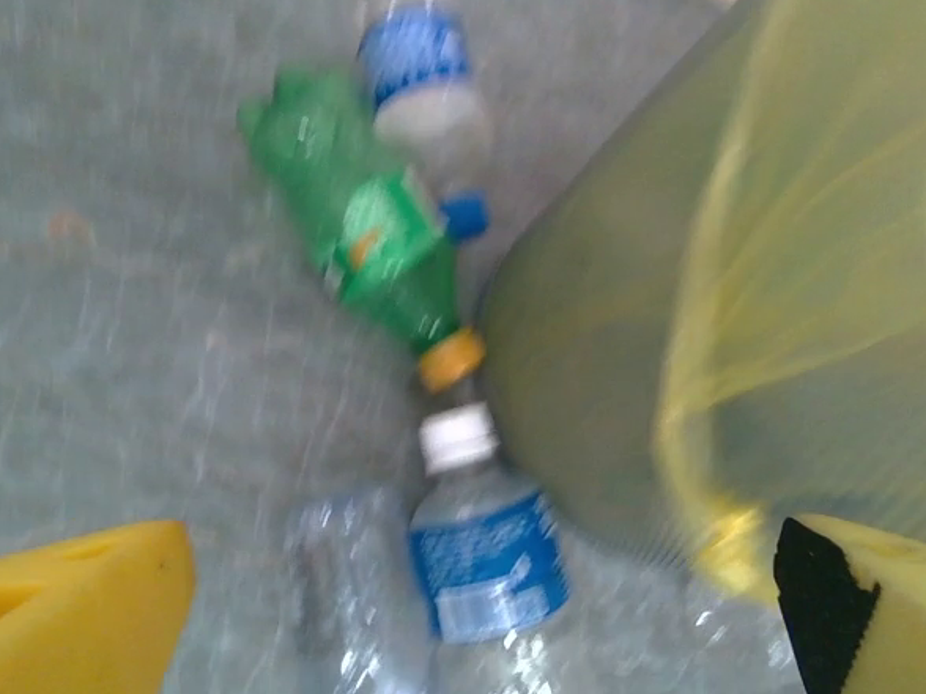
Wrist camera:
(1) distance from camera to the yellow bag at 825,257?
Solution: 11.9 cm
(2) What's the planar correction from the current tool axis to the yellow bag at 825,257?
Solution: 6.7 cm right; 3.1 cm up
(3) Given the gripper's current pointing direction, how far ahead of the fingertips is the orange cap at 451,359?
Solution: 18.0 cm
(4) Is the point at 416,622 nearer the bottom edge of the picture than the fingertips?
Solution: yes
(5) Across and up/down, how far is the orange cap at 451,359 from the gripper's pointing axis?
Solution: 1.3 cm left; 6.8 cm down
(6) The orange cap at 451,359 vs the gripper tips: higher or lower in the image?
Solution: higher
